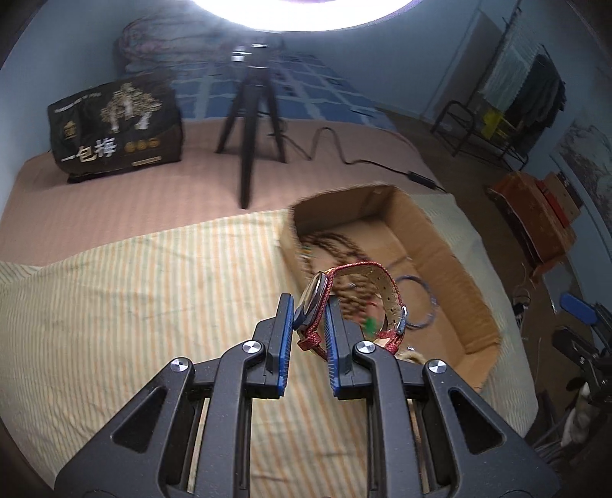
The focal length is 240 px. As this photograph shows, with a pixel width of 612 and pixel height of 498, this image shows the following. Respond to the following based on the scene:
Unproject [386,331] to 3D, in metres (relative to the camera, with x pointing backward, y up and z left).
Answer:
(-0.111, -0.047, -0.042)

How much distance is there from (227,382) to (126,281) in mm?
212

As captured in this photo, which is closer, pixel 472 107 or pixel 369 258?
pixel 369 258

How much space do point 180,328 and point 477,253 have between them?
1.510 feet

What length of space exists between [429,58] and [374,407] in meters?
2.037

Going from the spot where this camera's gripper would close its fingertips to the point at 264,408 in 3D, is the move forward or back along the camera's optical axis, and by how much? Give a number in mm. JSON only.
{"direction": "forward", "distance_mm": 34}

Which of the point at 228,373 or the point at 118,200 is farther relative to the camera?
the point at 118,200

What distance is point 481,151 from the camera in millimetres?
1776

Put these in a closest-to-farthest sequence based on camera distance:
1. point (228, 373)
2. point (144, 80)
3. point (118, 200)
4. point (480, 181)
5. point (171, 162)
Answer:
point (228, 373), point (144, 80), point (118, 200), point (171, 162), point (480, 181)

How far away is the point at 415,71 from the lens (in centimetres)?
129.8

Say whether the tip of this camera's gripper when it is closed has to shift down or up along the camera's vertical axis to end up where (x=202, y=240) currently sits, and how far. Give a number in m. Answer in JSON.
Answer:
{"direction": "up", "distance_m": 0.036}

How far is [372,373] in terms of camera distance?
0.215 feet

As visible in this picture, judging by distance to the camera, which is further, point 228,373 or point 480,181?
point 480,181

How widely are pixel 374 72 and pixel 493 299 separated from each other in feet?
5.342

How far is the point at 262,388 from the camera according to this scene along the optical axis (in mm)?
64

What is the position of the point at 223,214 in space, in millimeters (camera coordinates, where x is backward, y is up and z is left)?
(-276, 33, 101)

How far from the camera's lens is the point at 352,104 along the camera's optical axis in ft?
2.074

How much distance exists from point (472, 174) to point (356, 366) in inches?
72.11

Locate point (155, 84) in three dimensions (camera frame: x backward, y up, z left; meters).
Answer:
(-0.204, 0.201, 0.193)

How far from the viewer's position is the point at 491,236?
3.233 ft

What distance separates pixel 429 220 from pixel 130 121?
0.414 metres

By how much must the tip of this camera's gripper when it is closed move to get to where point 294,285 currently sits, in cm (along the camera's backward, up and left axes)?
(-10.9, -1.0, 1.2)

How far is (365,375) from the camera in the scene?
0.222ft

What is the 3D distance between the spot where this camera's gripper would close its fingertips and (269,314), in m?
0.099

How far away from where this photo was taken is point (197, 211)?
26.6cm

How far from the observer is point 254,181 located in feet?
1.053

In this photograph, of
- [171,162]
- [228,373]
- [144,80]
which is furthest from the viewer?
[171,162]
